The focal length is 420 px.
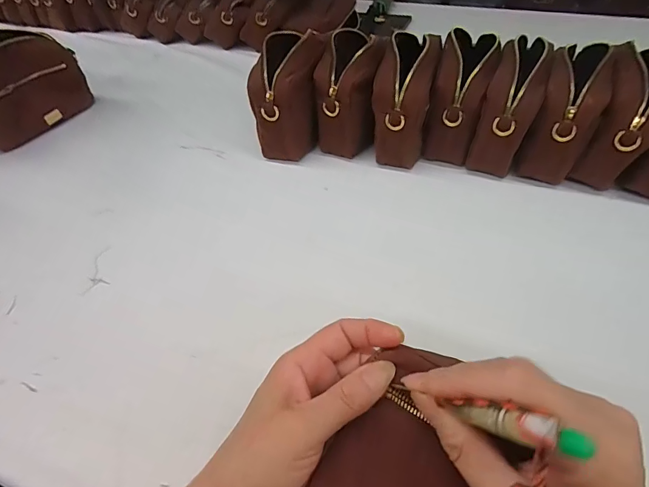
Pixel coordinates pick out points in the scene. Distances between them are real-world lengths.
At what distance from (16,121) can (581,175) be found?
810mm

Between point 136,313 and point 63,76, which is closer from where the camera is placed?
point 136,313

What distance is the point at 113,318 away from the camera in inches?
16.56

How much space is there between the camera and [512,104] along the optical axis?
1.568ft

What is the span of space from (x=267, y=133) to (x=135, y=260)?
0.777 feet

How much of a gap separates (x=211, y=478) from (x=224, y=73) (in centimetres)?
89.5

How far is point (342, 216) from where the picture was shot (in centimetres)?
55.9

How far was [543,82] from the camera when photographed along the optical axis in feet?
1.580

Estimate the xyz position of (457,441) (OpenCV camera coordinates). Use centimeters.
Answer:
(6.0, 8.9, 18.6)

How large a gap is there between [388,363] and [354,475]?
60mm

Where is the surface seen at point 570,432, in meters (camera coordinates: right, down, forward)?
(0.084, 0.064, 0.140)

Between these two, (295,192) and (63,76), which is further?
(63,76)

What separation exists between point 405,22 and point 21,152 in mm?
874

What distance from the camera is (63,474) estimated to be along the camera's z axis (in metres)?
0.370

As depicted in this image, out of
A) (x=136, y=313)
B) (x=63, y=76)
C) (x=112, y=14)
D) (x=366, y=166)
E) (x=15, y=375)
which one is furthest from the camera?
(x=112, y=14)

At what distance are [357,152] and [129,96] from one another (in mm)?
478

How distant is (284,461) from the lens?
20.8 cm

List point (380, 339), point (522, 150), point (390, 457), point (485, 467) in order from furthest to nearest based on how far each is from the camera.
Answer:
point (522, 150) > point (380, 339) > point (390, 457) > point (485, 467)

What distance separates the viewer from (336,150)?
598mm

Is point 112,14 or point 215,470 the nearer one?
point 215,470

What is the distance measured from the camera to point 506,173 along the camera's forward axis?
54.1 centimetres

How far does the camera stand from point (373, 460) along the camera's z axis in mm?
219

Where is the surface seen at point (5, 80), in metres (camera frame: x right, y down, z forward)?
(-0.470, -0.241, 0.632)
